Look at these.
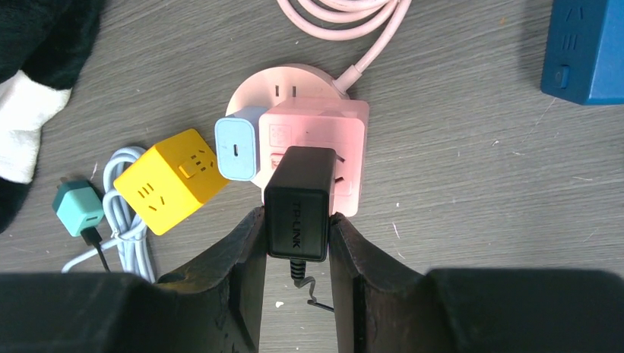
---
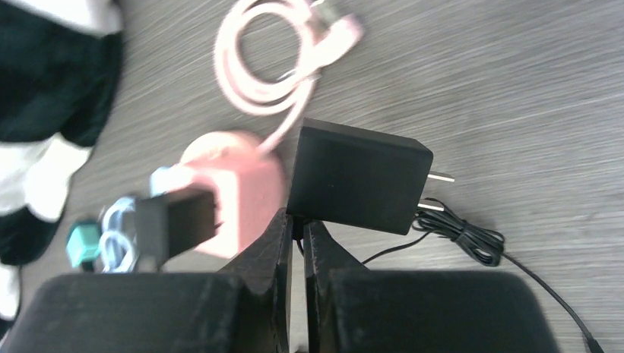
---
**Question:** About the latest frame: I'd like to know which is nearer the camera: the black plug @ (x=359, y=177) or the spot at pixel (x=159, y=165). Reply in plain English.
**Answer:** The black plug @ (x=359, y=177) is nearer.

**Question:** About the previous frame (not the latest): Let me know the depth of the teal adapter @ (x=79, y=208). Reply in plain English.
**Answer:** About 31.8 cm from the camera.

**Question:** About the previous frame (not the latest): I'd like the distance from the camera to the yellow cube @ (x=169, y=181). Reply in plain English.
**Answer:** It's about 24.8 cm away.

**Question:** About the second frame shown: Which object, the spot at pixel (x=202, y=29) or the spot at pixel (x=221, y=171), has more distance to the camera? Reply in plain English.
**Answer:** The spot at pixel (x=202, y=29) is farther.

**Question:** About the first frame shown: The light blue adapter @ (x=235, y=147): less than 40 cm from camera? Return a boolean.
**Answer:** true

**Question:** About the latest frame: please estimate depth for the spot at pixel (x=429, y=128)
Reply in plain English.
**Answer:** Somewhere near 24.2 cm.

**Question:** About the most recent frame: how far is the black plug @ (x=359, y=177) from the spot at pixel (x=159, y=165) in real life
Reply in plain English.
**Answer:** 30.5 cm

